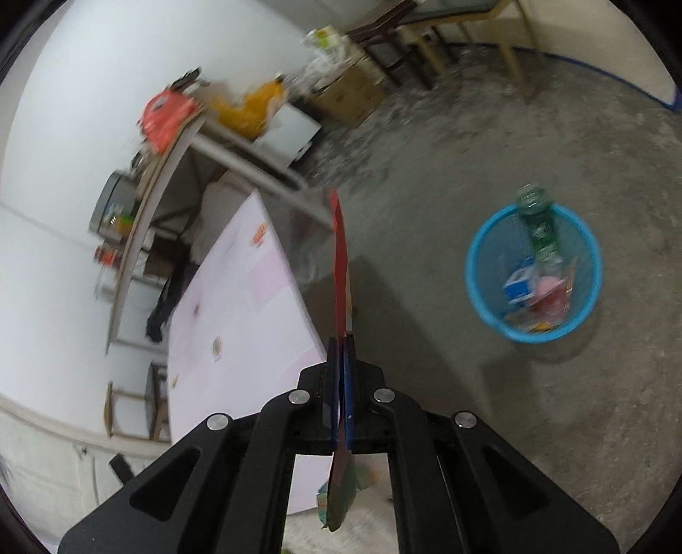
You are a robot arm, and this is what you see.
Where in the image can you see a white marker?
This photo doesn't show any white marker.
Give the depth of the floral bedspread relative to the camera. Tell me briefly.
I don't see any floral bedspread in this image.
